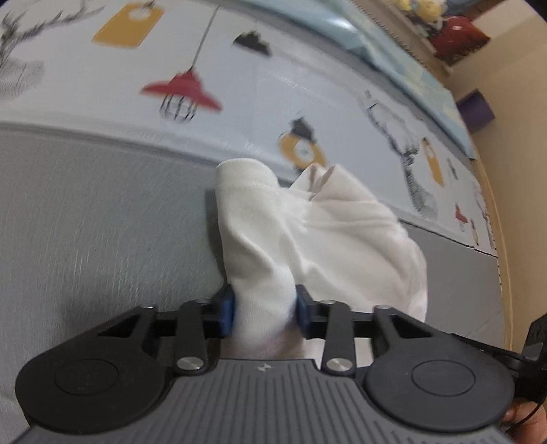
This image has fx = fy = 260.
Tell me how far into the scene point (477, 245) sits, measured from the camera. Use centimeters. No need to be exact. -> 51 centimeters from the camera.
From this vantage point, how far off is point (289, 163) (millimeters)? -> I'd estimate 236 millimeters.
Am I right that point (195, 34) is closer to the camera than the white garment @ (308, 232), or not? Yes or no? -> No
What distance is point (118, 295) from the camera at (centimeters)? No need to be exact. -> It's roughly 13 centimeters from the lens.
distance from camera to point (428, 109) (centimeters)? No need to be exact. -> 60 centimeters from the camera.
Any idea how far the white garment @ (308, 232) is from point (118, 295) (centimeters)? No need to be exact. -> Just about 13 centimeters.
